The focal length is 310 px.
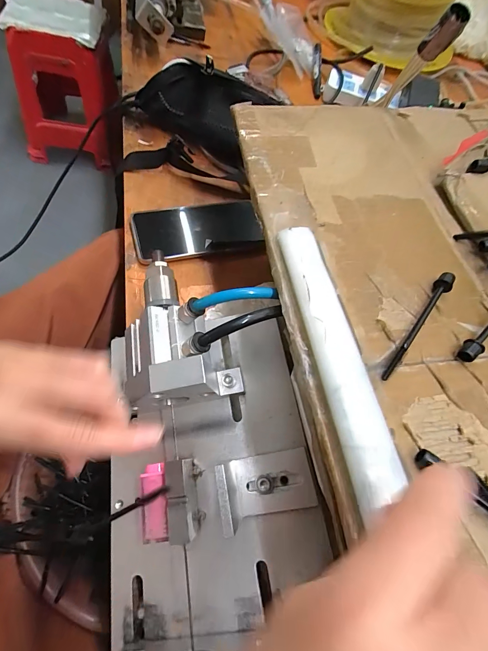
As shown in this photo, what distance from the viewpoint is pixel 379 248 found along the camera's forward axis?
0.246m

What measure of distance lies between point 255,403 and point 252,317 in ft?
0.283

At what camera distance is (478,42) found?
0.802 metres

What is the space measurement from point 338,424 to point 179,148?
0.413m

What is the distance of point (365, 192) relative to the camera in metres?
0.272

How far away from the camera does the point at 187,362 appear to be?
0.207 m

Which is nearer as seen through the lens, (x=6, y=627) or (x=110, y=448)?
(x=110, y=448)

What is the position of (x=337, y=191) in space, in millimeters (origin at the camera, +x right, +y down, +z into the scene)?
(78, -114, 269)

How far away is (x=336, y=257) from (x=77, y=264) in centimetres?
35.9

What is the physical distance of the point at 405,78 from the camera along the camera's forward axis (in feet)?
1.087

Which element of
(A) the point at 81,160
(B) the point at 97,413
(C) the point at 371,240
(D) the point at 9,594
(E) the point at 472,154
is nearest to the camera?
(B) the point at 97,413

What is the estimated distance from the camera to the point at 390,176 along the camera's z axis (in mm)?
286

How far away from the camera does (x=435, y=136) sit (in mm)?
338

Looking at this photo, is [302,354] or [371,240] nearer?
[302,354]

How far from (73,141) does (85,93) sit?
0.202 metres

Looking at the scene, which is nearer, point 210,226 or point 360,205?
point 360,205

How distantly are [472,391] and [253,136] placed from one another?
10.41 inches

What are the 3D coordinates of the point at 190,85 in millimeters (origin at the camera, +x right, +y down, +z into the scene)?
(-75, -325, 406)

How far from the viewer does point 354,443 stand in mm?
162

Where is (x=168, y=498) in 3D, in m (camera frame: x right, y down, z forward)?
(-0.052, 0.117, 0.214)

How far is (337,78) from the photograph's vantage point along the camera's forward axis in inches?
22.29

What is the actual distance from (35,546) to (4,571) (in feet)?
0.108

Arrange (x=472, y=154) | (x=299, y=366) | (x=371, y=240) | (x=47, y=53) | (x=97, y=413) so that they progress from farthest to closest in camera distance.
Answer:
(x=47, y=53) > (x=472, y=154) > (x=371, y=240) > (x=299, y=366) > (x=97, y=413)
